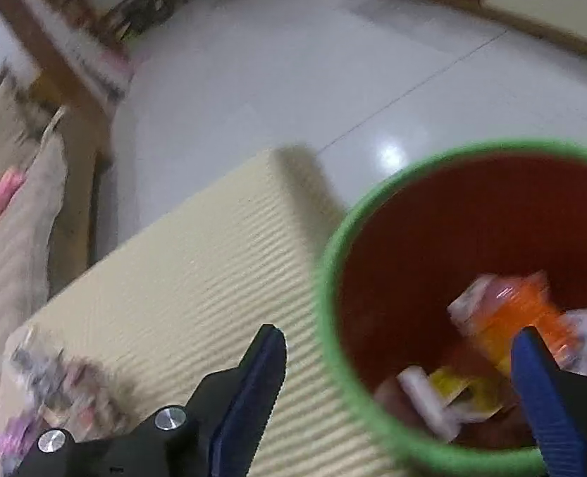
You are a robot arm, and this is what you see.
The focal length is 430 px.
Operator: Am I right that the spot at (x=58, y=413) is closer to the camera than the spot at (x=236, y=176), or not?
(A) Yes
(B) No
Robot: (A) Yes
Operator: What's the 3D distance the spot at (x=58, y=413) to the spot at (x=490, y=198)?
(A) 42 centimetres
(B) 23 centimetres
Robot: (A) 42 centimetres
Operator: Report the depth value at the spot at (x=337, y=144).
(A) 55 centimetres
(B) 26 centimetres
(C) 119 centimetres
Robot: (C) 119 centimetres
Operator: Please tell me the depth of the spot at (x=490, y=198) as seen from the camera.
(A) 33 centimetres
(B) 69 centimetres
Robot: (A) 33 centimetres
Operator: how far away is the spot at (x=111, y=23) from the camera in this shot
(A) 385 centimetres
(B) 722 centimetres
Robot: (A) 385 centimetres
Operator: Camera distance of the spot at (x=573, y=294)?
(A) 3 centimetres
(B) 35 centimetres
(C) 7 centimetres
(D) 16 centimetres
Robot: (B) 35 centimetres
Operator: I want to know how far the spot at (x=357, y=313) is from the camera.
(A) 31 centimetres
(B) 65 centimetres
(C) 7 centimetres
(D) 15 centimetres
Robot: (A) 31 centimetres
